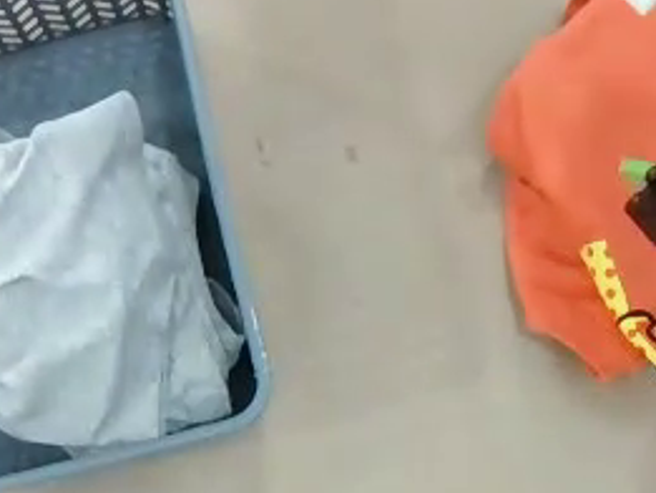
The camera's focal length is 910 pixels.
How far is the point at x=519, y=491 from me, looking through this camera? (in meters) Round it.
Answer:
0.53
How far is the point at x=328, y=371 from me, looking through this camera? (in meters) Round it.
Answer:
0.55
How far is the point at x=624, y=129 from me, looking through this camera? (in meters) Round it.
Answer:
0.52
